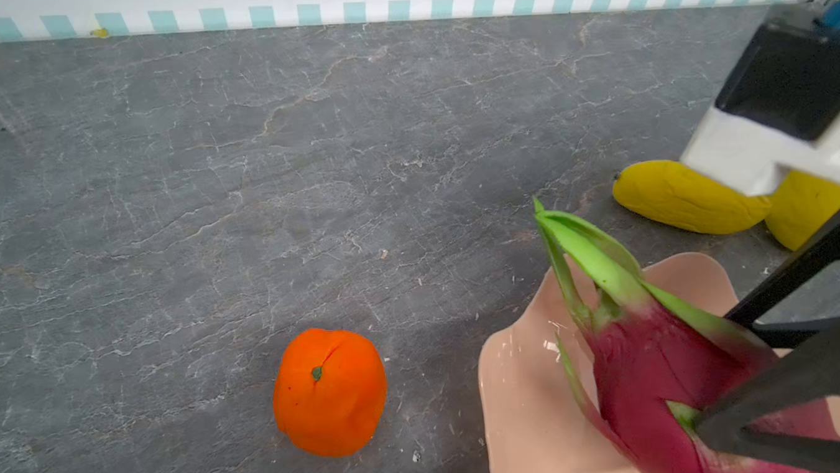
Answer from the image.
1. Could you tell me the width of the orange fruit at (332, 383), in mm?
Approx. 65 millimeters
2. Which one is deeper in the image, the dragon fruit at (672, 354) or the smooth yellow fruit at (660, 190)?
The smooth yellow fruit
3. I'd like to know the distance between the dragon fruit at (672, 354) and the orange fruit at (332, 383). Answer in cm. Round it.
Approx. 18 centimeters
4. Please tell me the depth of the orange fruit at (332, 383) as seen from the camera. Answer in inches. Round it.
Approx. 9 inches
